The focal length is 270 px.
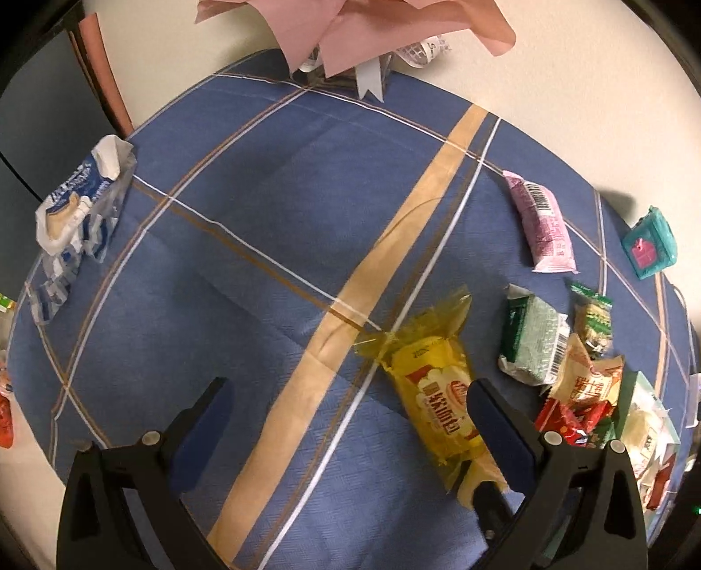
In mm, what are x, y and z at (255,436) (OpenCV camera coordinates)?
(-61, 96, 148)

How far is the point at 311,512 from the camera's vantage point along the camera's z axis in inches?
5.14

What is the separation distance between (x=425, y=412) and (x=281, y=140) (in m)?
0.27

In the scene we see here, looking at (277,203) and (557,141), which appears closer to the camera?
(277,203)

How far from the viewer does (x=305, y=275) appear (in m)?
0.19

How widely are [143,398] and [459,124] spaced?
43.2cm

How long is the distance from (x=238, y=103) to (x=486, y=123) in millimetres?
332

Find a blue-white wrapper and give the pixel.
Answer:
[80,206]

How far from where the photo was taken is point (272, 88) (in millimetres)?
291

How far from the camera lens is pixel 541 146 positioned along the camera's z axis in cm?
29.8

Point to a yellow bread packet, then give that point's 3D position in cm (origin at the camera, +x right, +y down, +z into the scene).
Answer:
(435,387), at (4.4, 5.2, 12.9)

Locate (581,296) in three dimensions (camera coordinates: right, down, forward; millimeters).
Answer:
(235, 7, 203)

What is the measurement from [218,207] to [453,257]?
0.659 ft

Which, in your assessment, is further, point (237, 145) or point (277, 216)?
point (237, 145)

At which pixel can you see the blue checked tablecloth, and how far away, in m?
[244,271], 0.189 m

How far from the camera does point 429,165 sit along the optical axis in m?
0.24

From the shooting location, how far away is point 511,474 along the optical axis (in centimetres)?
6.0

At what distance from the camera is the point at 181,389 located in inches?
6.06

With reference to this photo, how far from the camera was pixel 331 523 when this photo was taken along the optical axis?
12.8 centimetres
